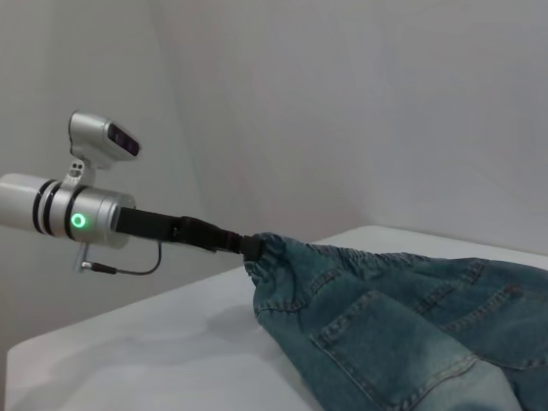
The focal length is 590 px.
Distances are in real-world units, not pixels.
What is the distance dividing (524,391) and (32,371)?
1.673 feet

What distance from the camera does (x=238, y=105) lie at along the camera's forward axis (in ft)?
3.825

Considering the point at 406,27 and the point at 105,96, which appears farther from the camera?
the point at 105,96

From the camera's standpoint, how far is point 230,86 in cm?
116.8

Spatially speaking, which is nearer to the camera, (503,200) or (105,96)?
(503,200)

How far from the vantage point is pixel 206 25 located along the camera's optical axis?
3.835 ft

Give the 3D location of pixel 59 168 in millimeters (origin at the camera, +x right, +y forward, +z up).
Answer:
(-408, 1144, 71)

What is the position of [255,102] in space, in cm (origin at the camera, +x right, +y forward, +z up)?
(-3.5, 111.1, 19.3)

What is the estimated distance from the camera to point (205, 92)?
1271 mm

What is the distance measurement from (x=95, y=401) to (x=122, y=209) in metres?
0.177

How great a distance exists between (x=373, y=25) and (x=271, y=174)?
0.429 m

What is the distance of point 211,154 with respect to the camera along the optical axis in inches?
52.98

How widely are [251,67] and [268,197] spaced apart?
0.859 ft

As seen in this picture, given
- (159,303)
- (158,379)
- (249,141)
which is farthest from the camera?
(249,141)

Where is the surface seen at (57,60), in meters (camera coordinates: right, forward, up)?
(-0.404, 1.123, 0.272)

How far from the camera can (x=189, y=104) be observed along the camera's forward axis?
135.1 cm

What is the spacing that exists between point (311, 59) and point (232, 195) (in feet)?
1.565

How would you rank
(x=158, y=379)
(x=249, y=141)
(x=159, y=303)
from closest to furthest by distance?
(x=158, y=379) < (x=159, y=303) < (x=249, y=141)

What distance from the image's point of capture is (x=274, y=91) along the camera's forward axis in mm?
1043

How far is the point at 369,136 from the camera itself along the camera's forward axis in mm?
867

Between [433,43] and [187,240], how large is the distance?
0.380 meters

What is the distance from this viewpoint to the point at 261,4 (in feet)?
3.241

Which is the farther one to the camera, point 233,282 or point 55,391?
point 233,282
